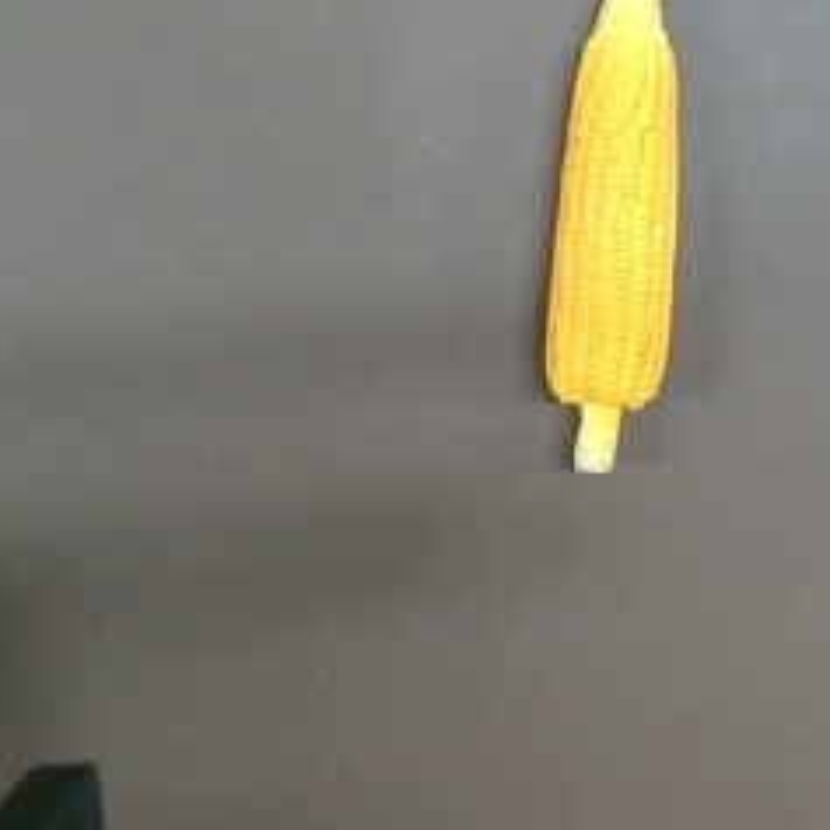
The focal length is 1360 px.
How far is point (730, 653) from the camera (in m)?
0.598
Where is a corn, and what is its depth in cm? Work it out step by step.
Location: (600, 344)
Opposite edges: (557, 210), (679, 221)
Apparent span = sqrt((679 - 557)^2 + (221 - 210)^2) = 122 px
Real span ≈ 5.0 cm
Depth = focal length * real span / apparent span = 1360 * 5.0 / 122 = 55.7 cm
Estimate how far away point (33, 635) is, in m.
0.594
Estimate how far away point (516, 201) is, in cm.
57.7
